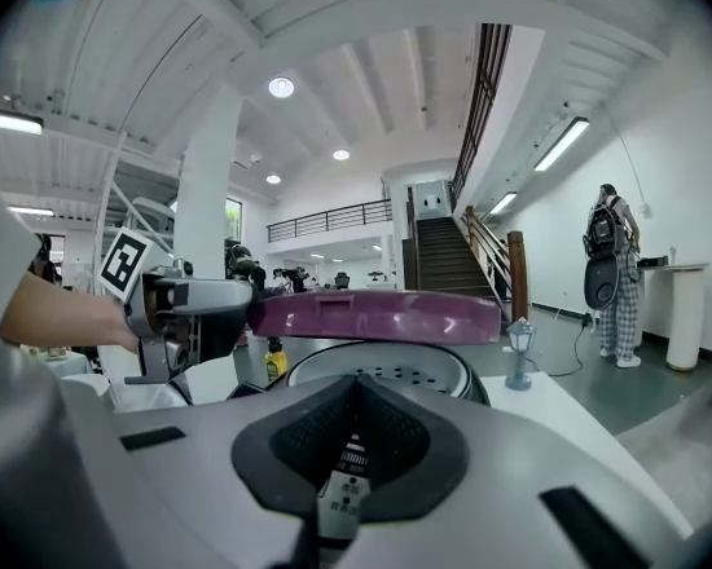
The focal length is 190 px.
Prompt: Checking: how far is point (271, 107) from my camera right now? Tell me briefly.
Response: Roughly 4.36 m from the viewpoint.

Prompt: Judging by depth only, is point (458, 180) nearer to the viewer than point (361, 239)? True or false?
Response: true

Prompt: Any idea how far point (271, 107) is from point (250, 124)? Tell me briefly.
Response: ~1.01 m

Prompt: Quick sanity check: point (537, 348) more than 0.8 m out from the camera? True or false?
Response: true

